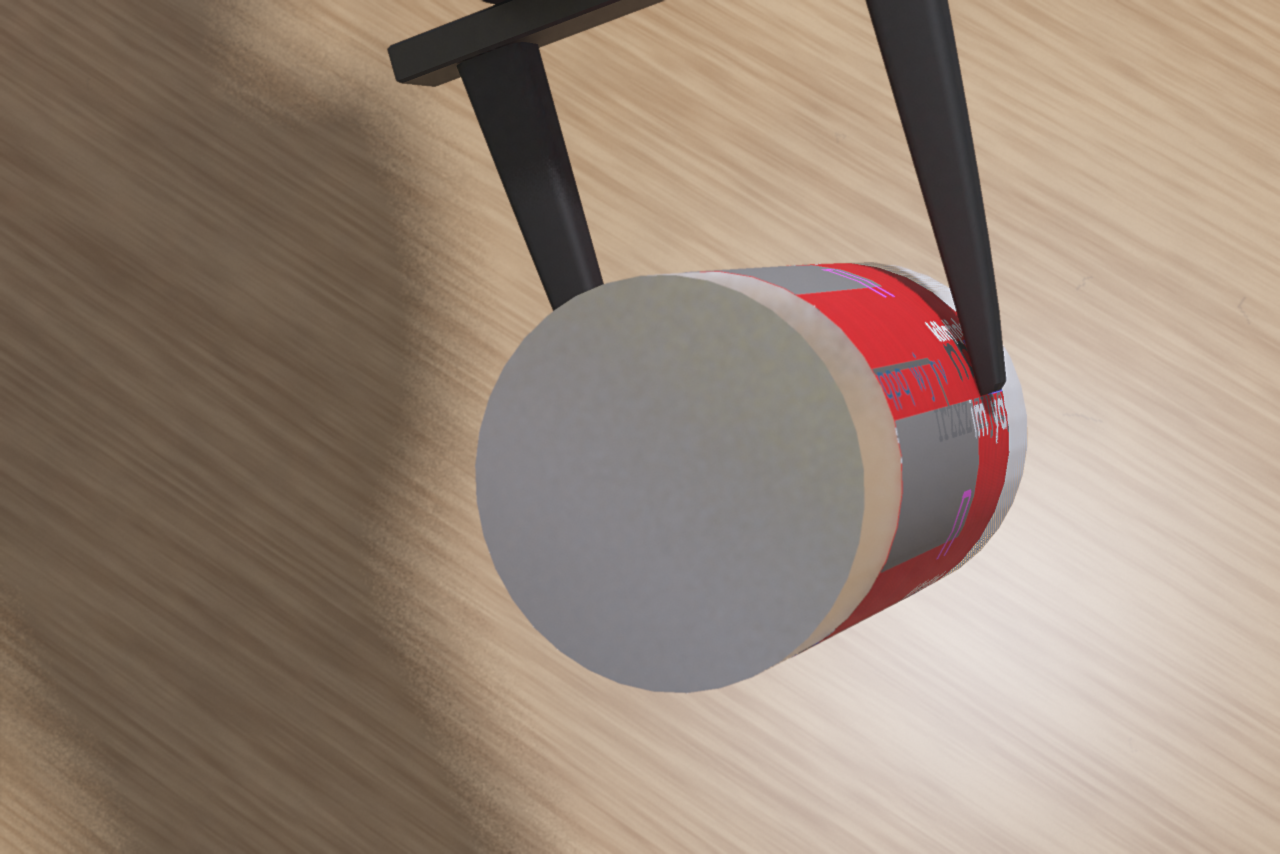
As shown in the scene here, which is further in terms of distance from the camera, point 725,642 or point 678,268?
point 678,268

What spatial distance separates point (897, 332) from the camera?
0.31 meters

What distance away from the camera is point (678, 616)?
289 millimetres

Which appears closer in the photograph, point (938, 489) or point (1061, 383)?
point (938, 489)

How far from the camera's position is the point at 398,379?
23.65 inches

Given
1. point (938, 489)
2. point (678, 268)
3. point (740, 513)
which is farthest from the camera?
point (678, 268)

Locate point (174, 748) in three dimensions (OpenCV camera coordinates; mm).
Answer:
(-110, 76, 565)

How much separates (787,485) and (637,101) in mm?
361

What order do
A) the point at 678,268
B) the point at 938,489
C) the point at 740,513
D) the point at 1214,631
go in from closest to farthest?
the point at 740,513 < the point at 938,489 < the point at 1214,631 < the point at 678,268

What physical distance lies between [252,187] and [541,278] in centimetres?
28.7

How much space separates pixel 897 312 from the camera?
31.9 cm

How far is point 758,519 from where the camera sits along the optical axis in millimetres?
284

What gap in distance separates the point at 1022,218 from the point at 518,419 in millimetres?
344

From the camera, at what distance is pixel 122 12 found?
2.113 ft

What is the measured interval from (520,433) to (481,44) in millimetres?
79

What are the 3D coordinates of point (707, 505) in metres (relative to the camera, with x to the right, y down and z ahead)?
(0.008, 0.009, 0.286)

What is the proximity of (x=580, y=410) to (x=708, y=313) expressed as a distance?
0.02m

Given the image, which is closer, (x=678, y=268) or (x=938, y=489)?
(x=938, y=489)

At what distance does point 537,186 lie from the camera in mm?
350

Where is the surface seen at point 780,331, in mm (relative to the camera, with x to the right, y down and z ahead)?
(16, -11, 281)

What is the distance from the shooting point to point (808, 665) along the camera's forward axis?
22.44 inches

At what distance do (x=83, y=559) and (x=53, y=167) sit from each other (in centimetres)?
11.0

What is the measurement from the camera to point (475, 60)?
35.2cm
